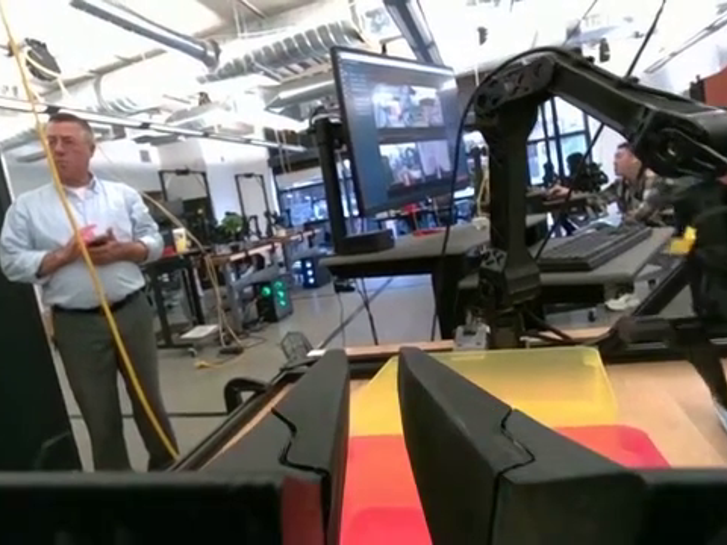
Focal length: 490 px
nearest to cam (point (471, 46)|point (465, 503)): Point (465, 503).
nearest to cam (point (464, 271)|point (90, 91)): Point (464, 271).
nearest to cam (point (114, 111)|point (220, 365)): Point (220, 365).
distance camera to point (542, 326): 0.78 metres.
